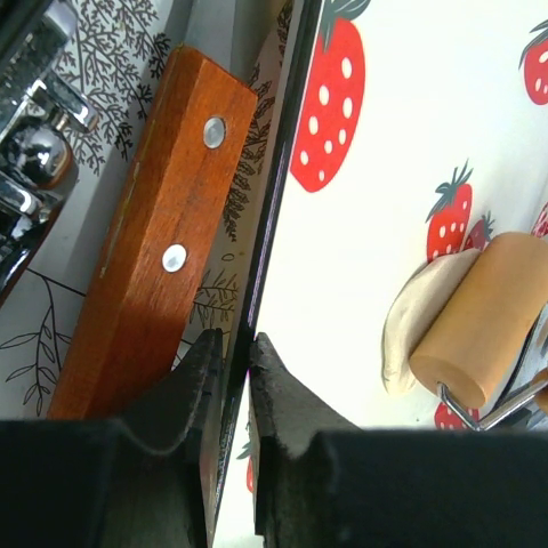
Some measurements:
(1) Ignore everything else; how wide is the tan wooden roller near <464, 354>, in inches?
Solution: About 1.6 inches across.
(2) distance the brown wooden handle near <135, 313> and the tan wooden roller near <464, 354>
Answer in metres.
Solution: I'd say 0.186 metres.
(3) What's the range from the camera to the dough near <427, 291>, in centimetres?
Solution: Around 24.6 centimetres.
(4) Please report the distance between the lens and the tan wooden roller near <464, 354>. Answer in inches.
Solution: That's 9.4 inches.
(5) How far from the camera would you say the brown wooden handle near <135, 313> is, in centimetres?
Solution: 11.2 centimetres.
